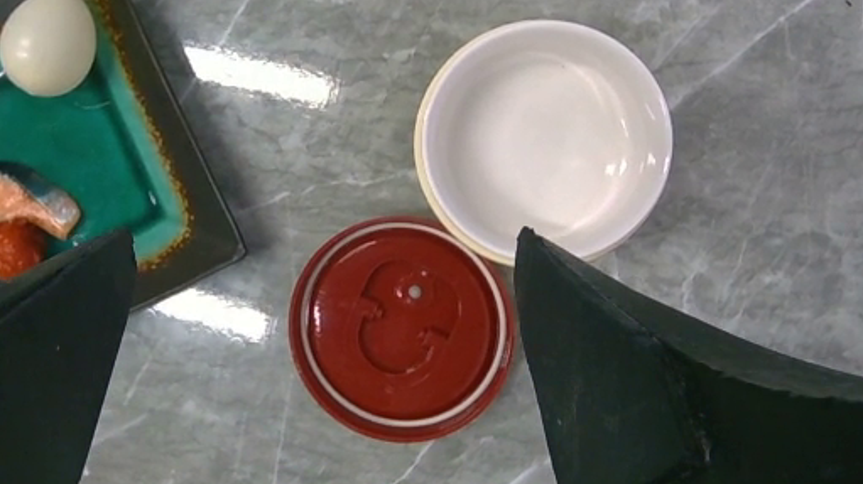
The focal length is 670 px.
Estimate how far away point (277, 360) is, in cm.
37.3
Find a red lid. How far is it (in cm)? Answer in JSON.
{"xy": [402, 329], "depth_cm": 35.7}
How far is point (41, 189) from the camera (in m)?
0.383
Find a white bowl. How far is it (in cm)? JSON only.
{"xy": [542, 137], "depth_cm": 33.5}
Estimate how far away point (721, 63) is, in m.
0.338
